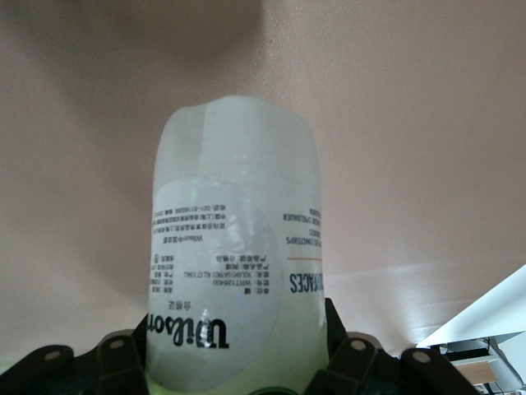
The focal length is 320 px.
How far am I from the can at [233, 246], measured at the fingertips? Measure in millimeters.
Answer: The fingertips are 78 mm from the can at [233, 246].
